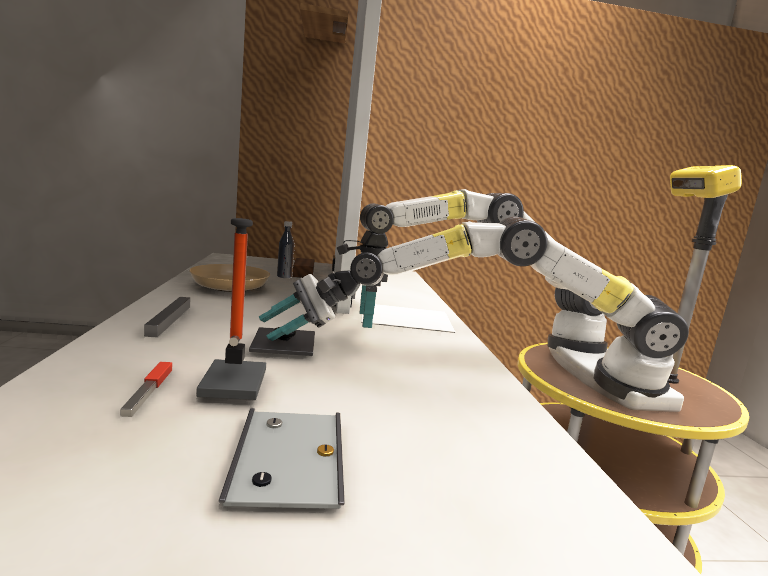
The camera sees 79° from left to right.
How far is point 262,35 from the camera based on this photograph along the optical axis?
80.44 inches

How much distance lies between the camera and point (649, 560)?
55.3 cm

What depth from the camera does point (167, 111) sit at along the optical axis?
3204mm

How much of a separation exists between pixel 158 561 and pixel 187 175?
3259 millimetres

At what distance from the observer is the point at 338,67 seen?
6.916 feet

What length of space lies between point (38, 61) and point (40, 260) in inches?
52.59

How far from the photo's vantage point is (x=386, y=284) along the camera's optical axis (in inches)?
76.10

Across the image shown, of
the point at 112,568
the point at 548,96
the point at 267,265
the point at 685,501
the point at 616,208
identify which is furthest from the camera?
the point at 616,208

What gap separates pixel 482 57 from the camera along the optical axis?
2.170 metres

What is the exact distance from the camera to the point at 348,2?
2053 mm

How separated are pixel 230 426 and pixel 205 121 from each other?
119.69 inches

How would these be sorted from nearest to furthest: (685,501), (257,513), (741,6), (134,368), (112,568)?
(112,568)
(257,513)
(134,368)
(685,501)
(741,6)

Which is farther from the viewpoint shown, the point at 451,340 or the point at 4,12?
the point at 4,12

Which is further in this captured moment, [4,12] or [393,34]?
[4,12]

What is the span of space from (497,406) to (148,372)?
0.679m

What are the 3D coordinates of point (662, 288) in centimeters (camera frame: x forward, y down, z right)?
(255.0, 0.3, 153.1)

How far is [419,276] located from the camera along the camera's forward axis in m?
2.199

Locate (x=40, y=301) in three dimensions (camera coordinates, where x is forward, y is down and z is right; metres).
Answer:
(3.392, 0.099, -2.513)

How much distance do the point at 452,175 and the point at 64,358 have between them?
5.947 feet

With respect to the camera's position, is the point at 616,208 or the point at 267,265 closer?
the point at 267,265

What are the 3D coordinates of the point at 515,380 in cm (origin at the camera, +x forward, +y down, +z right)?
(106.1, 21.2, 30.1)

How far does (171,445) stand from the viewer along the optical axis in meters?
0.667

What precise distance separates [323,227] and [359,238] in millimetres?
184
